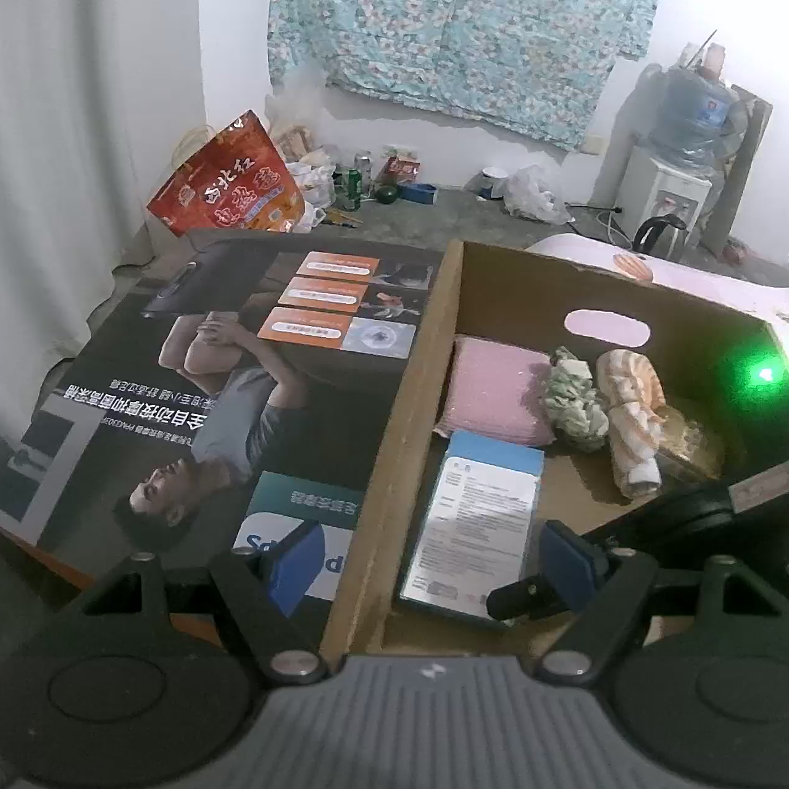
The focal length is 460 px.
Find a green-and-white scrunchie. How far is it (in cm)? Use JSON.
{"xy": [573, 402], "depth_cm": 32.9}
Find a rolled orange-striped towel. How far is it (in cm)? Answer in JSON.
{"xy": [631, 420], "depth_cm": 32.6}
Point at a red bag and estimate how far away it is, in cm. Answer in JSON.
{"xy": [224, 186], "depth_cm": 109.1}
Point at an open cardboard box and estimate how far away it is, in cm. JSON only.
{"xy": [409, 396], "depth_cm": 23.4}
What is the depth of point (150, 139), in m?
0.968
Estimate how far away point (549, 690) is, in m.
0.054
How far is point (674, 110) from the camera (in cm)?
122.5
